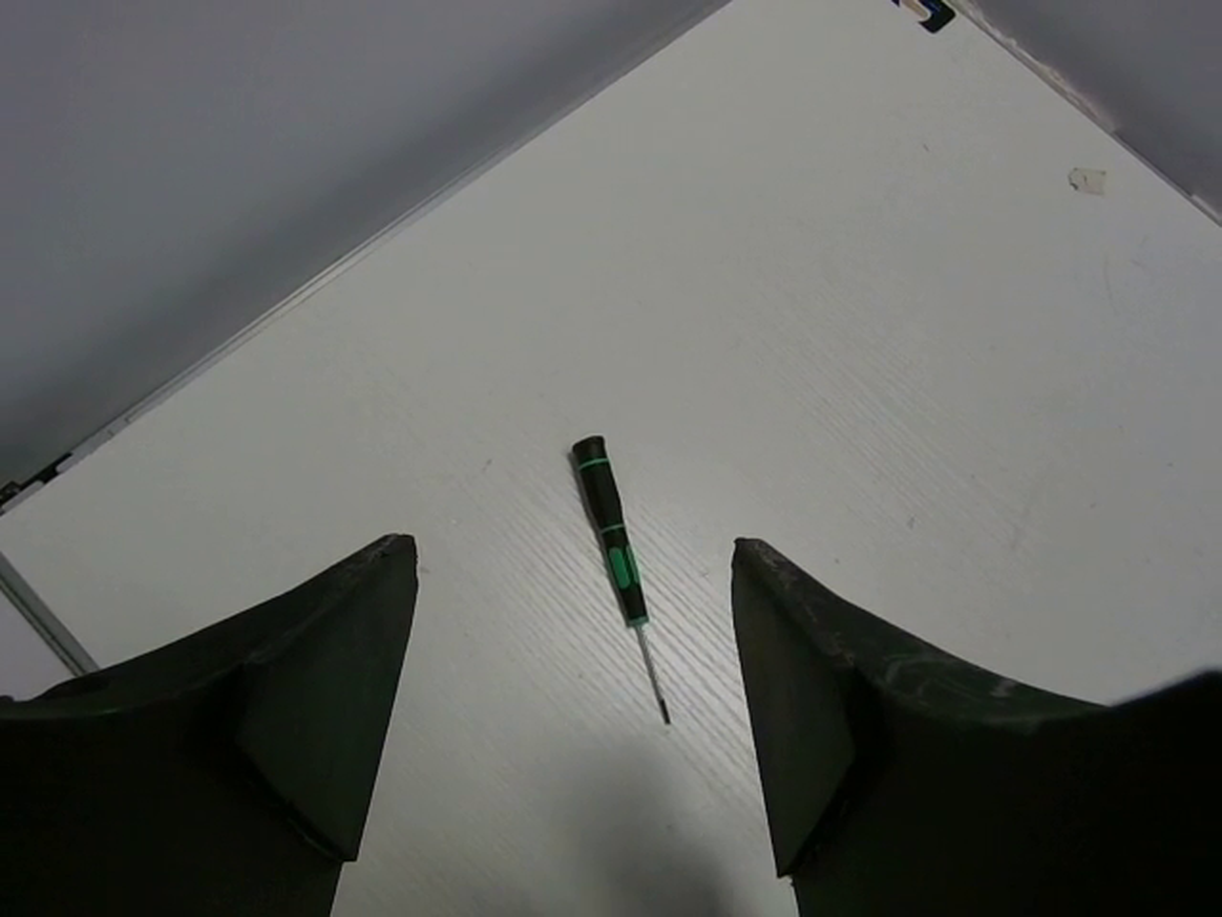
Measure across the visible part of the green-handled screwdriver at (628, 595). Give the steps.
Actual span ~ 14.2 cm
Opposite edges: (586, 440), (661, 715)
Span in the image = sqrt((661 - 586)**2 + (715 - 440)**2) = 285 px
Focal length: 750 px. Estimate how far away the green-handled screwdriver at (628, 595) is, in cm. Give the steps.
Depth = focal length * actual span / span in the image = 750 * 14.2 / 285 = 37.4 cm
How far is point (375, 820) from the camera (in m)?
0.334
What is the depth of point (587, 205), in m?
0.453
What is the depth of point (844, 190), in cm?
48.7
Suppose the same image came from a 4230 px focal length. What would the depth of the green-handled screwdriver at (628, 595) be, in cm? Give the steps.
Depth = focal length * actual span / span in the image = 4230 * 14.2 / 285 = 210.8 cm
